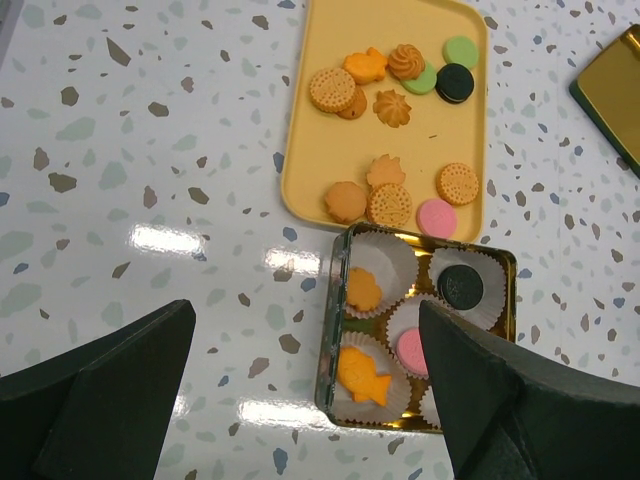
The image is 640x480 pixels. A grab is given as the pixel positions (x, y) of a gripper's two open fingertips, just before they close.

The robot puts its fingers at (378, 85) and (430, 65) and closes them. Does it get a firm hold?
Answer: No

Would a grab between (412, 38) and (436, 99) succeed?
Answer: No

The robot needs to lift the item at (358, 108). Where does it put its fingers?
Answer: [[392, 38], [414, 109]]

